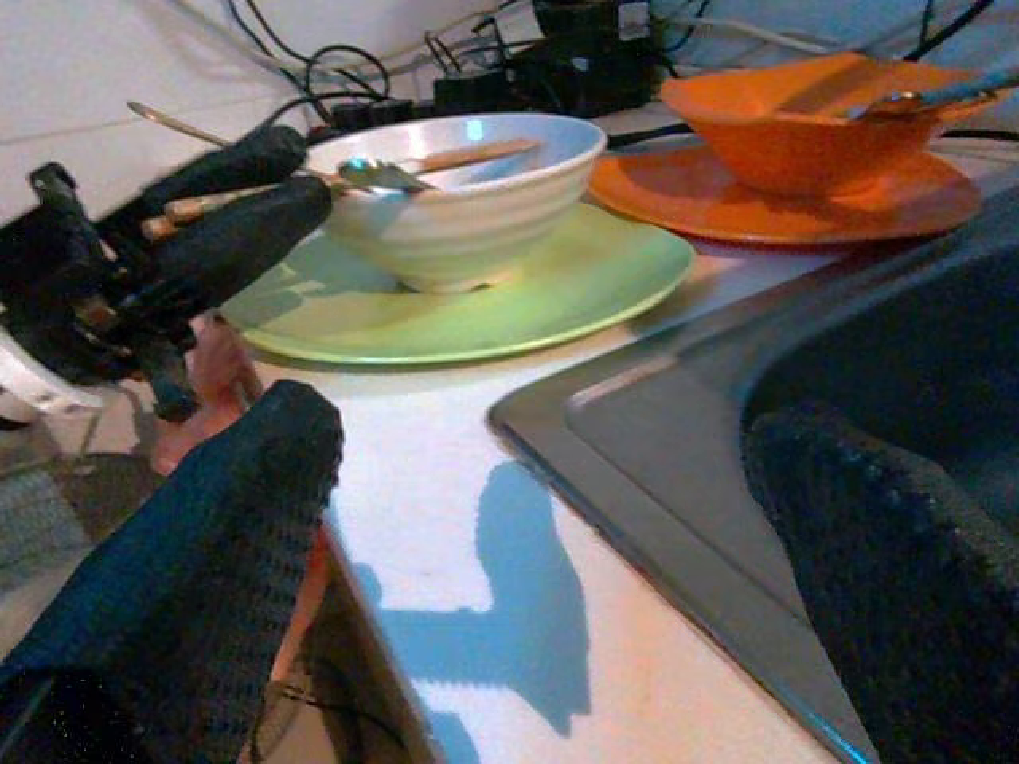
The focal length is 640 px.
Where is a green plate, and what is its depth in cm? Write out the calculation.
Position in the image: (324, 306)
Edges: (230, 318), (692, 261)
Apparent span = √((692 - 230)² + (318 - 261)²) = 466 px
Real span ≈ 22.1 cm
Distance = focal length × real span / apparent span = 640 × 22.1 / 466 = 30.4 cm
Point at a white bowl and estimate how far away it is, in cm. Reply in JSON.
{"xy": [457, 237], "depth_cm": 28.0}
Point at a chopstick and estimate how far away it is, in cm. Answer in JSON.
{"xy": [182, 210], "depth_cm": 21.5}
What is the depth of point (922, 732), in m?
0.064
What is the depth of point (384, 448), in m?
0.226
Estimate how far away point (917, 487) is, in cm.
6.9
